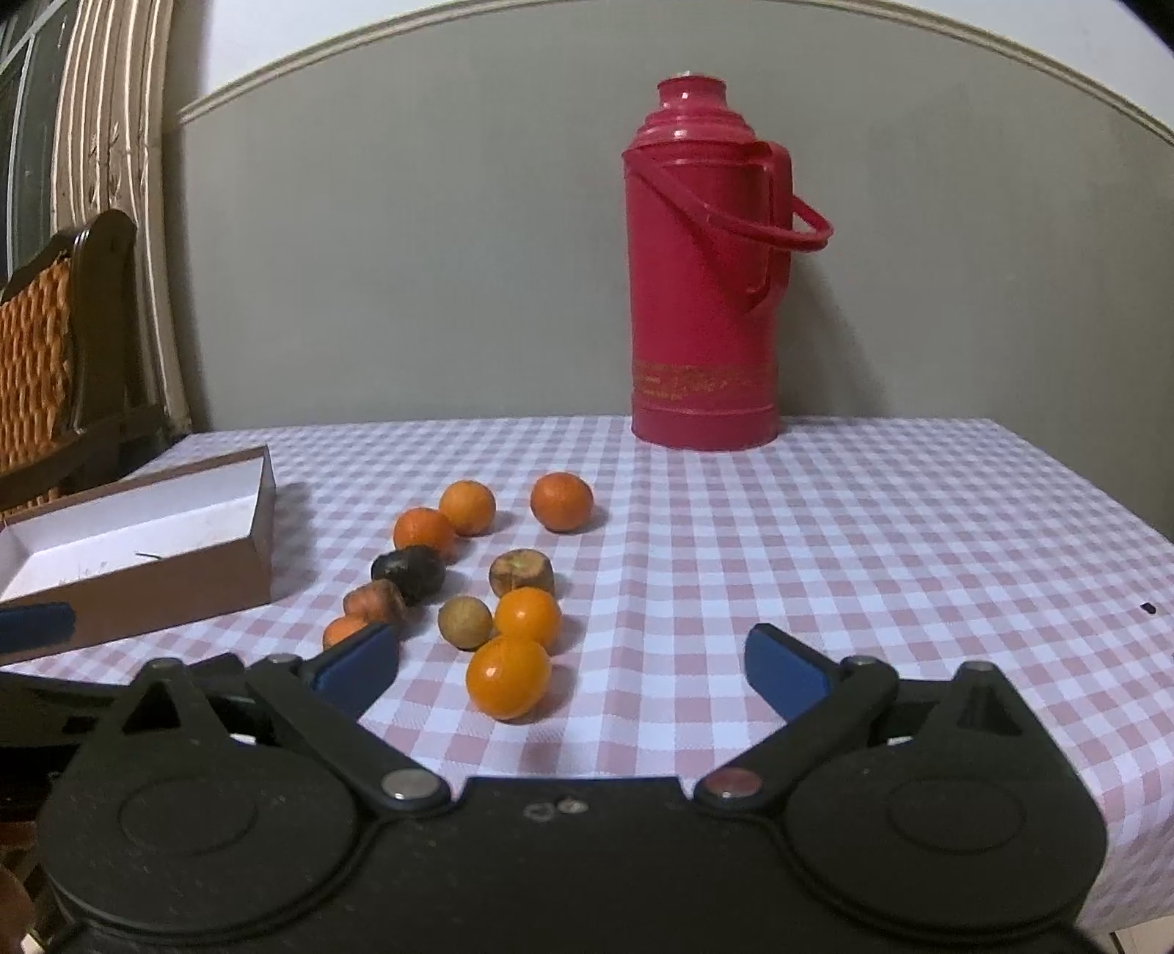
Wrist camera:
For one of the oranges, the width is 3.4 cm.
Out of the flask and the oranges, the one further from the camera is the flask.
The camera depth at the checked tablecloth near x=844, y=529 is 34.5 cm.
